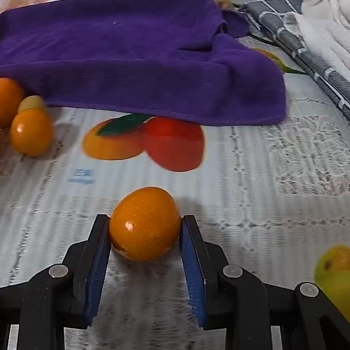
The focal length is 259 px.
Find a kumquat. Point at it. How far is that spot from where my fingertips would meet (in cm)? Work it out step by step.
Where the fingertips would meet: pixel (147, 228), depth ~ 12.9 cm
Kumquat: pixel (145, 224), depth ~ 10.1 cm
Ahead = object depth - fingertip depth = 10.1 - 12.9 = -2.8 cm
Right of the fingertips ~ -0.1 cm
Down from the fingertips ~ -1.0 cm
Total distance = sqrt(ahead**2 + right**2 + down**2) = sqrt((-2.8)**2 + (-0.1)**2 + (-1.0)**2) = 3.0 cm
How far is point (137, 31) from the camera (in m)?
0.288
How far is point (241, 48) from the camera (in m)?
0.191
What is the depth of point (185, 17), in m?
0.298
